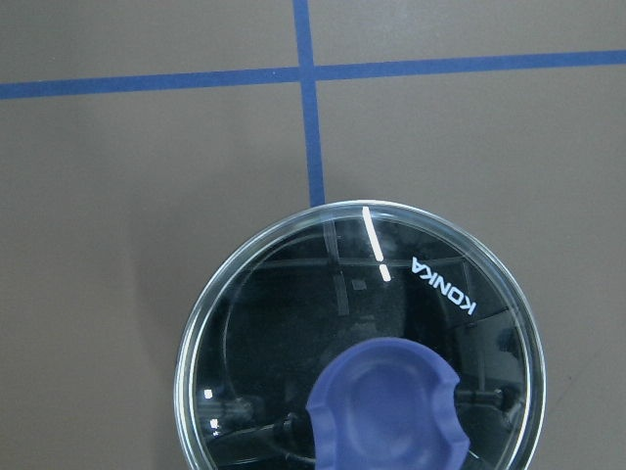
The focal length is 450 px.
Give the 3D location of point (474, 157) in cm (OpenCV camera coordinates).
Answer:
(11.1, -5.5, 31.2)

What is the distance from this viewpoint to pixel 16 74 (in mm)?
291

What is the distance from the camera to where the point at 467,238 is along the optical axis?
0.716 feet

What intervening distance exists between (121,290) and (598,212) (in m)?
0.33

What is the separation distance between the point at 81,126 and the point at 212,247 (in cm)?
11.5

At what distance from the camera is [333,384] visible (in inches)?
6.29

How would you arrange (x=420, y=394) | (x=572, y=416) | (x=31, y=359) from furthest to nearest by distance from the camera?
(x=572, y=416) > (x=31, y=359) > (x=420, y=394)

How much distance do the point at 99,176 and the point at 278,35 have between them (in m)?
0.15

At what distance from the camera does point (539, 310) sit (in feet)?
1.03

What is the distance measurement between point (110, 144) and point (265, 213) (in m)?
0.11

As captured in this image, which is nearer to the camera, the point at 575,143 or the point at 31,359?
the point at 31,359

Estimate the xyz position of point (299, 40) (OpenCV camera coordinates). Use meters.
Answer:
(-0.009, -0.132, 0.305)

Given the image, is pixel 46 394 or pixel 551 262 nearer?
pixel 46 394

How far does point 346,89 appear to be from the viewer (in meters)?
0.31

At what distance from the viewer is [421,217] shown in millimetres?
217

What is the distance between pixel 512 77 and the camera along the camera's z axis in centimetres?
31.5

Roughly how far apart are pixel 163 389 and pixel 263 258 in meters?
0.13

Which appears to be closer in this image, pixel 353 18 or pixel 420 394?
pixel 420 394

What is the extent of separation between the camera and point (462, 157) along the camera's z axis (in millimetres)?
312

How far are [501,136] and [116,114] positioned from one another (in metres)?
0.26

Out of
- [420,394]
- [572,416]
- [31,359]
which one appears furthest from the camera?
[572,416]

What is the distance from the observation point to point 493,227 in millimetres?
312

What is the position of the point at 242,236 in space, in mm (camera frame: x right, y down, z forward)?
(-47, 0, 300)
